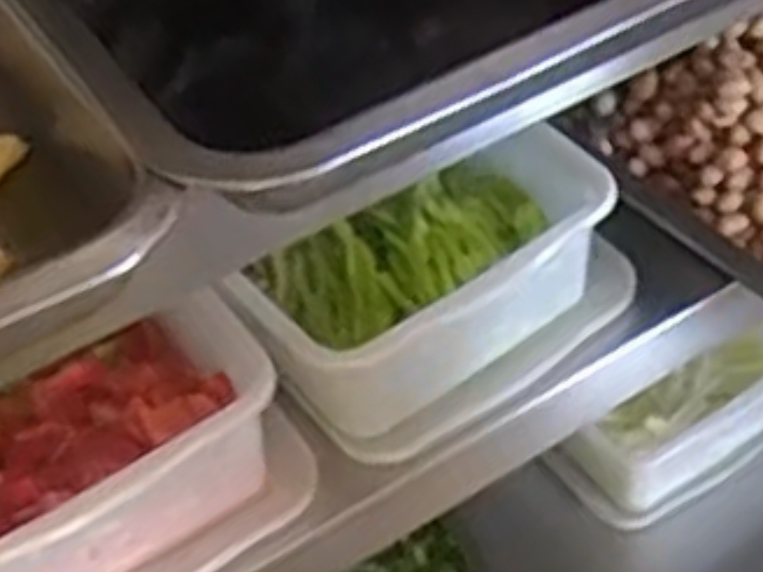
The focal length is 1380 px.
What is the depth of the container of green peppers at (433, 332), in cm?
64.7
